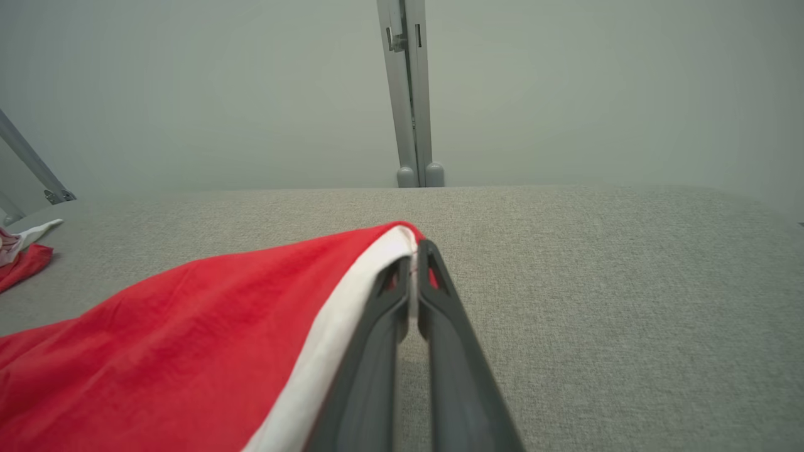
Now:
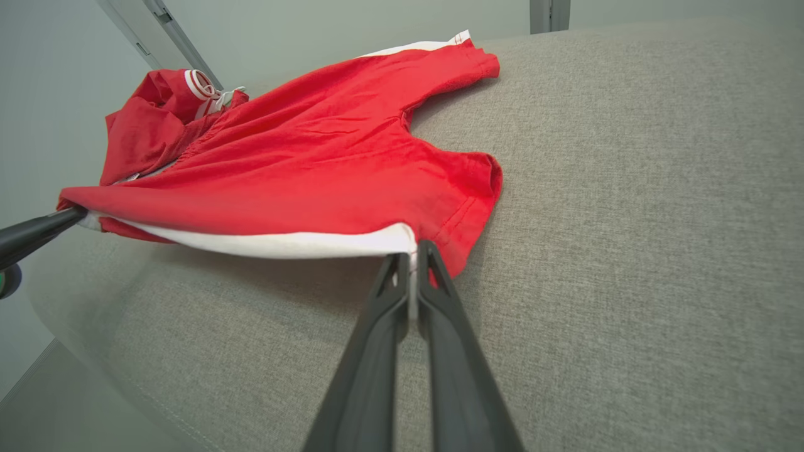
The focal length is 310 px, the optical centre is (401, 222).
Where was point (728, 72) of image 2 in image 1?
[542, 282]
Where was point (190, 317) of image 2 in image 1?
out of view
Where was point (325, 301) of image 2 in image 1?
out of view
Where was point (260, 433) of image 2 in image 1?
out of view
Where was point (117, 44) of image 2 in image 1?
out of view
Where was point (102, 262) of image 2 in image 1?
out of view
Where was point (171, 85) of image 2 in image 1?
out of view
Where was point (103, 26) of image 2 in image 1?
out of view
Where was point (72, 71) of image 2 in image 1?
out of view
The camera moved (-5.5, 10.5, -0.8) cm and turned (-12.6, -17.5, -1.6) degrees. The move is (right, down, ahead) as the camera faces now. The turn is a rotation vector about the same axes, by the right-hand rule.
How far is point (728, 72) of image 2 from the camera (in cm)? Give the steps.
Same point in image 1: (542, 282)
Lens distortion: too large to triangulate
Depth ≈ 20.0 cm
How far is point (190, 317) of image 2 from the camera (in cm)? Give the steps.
Same point in image 1: out of view, so can't triangulate
Depth ≈ 21.5 cm
